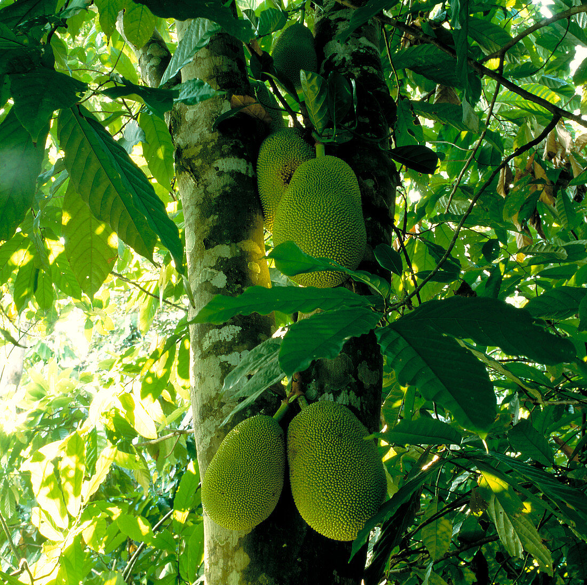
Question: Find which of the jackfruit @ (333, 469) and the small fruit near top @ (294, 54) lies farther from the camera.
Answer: It would be the small fruit near top.

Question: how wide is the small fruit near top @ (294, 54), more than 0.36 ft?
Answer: Yes

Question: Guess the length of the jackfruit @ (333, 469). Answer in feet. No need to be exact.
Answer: About 1 ft.

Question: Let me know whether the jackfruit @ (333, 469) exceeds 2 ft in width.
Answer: No

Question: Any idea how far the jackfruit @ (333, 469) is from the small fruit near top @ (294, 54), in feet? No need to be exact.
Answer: 4 ft or so.

